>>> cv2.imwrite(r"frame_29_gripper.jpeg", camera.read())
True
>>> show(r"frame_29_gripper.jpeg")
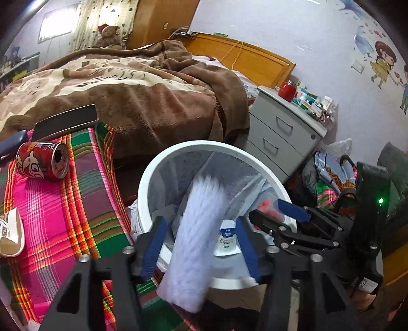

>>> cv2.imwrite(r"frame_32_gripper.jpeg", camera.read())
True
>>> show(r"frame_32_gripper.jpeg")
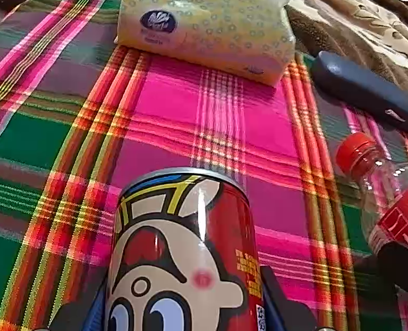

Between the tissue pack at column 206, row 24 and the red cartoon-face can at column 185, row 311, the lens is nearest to the red cartoon-face can.
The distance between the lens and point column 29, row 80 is 18 centimeters.
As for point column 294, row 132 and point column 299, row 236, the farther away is point column 294, row 132.
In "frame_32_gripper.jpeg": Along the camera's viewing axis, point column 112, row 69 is 21 centimeters out.
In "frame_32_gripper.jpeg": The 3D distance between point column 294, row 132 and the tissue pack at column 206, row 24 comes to 10 centimeters.
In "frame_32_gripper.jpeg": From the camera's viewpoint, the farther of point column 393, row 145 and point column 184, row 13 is point column 393, row 145.
